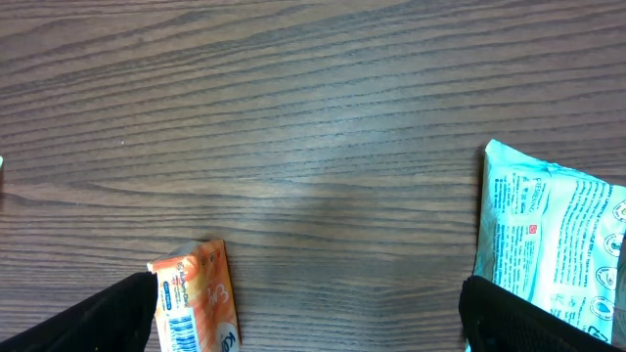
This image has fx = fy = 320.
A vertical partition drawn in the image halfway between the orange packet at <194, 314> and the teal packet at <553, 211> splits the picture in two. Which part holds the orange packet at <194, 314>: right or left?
left
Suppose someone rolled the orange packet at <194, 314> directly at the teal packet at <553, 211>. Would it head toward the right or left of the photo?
right
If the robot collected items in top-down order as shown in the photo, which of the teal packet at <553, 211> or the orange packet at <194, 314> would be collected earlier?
the teal packet
